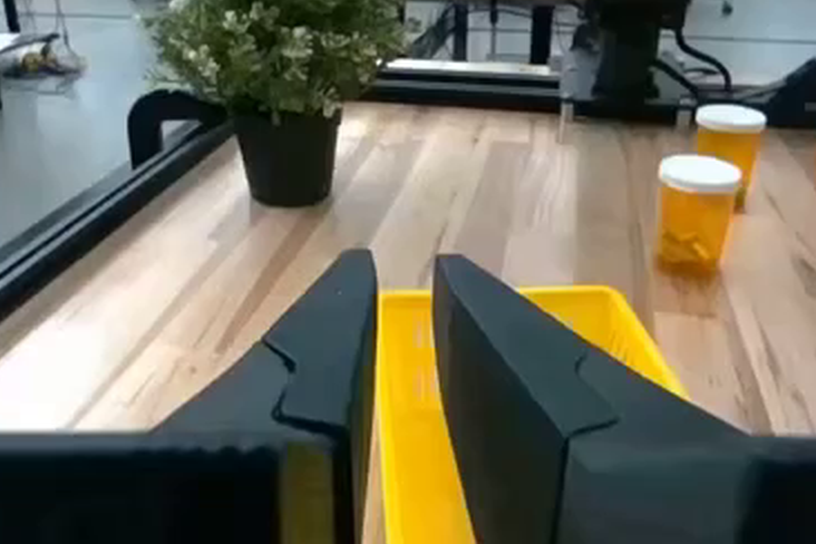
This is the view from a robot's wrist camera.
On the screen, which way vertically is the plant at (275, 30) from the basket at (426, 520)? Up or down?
up

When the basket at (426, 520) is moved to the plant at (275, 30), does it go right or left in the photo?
left

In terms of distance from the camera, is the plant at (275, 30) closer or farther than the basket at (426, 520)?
farther

